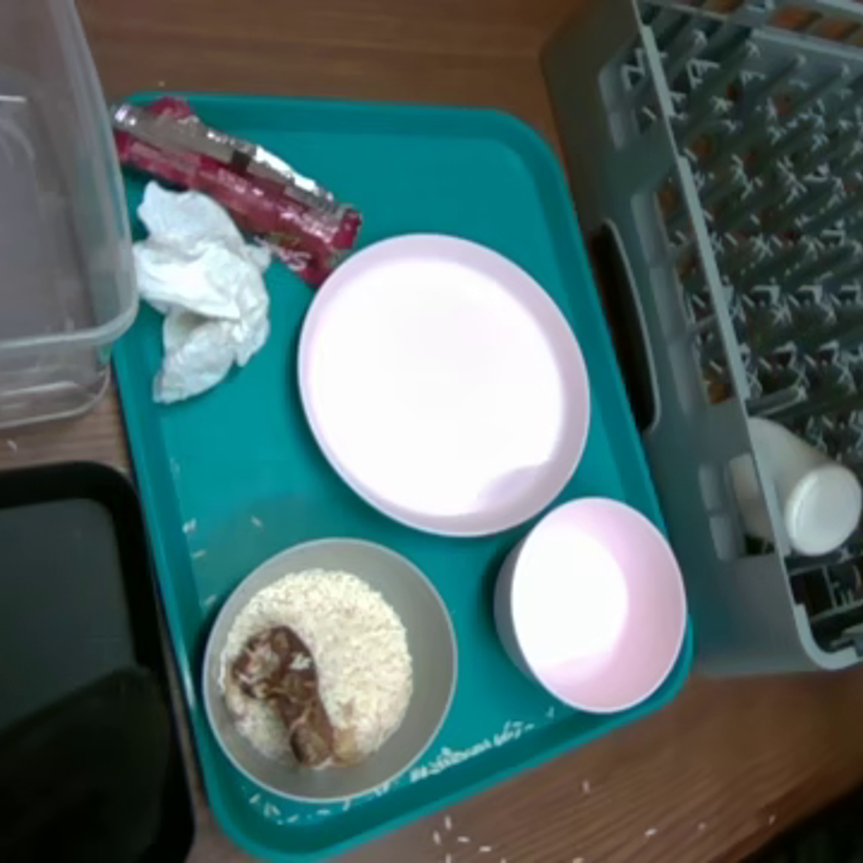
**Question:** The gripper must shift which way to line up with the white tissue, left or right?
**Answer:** That's left.

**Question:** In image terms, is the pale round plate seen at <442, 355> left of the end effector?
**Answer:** Yes.

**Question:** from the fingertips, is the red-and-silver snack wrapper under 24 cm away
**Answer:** No.

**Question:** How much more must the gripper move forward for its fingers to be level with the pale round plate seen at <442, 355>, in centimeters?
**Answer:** 38.6 cm from the fingertips.

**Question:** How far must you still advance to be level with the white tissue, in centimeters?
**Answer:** Roughly 32.0 cm.

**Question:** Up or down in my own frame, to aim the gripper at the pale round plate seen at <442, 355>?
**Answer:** It's down in the gripper's frame.

